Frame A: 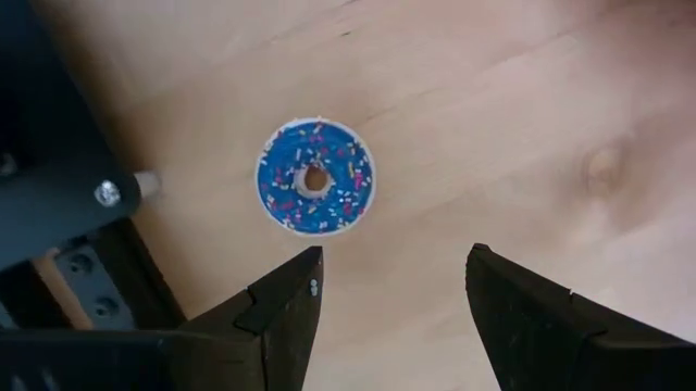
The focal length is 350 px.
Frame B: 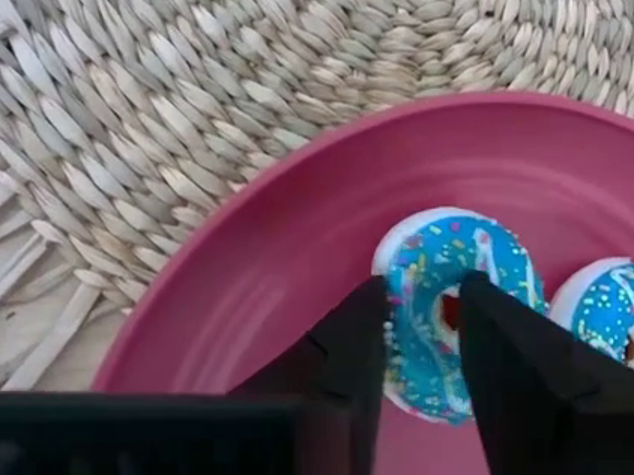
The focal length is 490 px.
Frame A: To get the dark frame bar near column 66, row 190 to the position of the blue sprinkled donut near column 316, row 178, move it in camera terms 88 millimetres to the right, 5 millimetres up and 13 millimetres forward.
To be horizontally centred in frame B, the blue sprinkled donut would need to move left.
